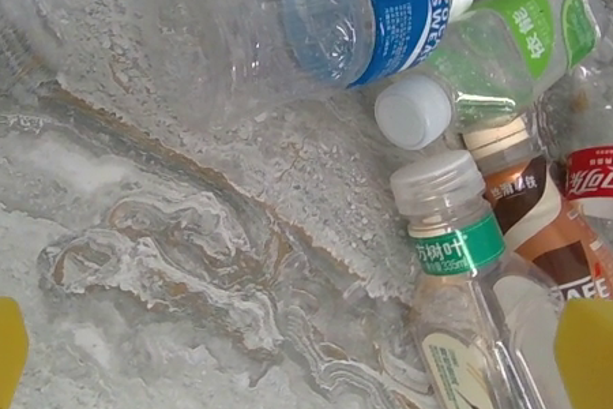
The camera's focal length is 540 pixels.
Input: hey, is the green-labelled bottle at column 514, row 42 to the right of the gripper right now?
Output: yes
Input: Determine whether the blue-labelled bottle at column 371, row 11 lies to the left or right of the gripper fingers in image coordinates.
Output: right
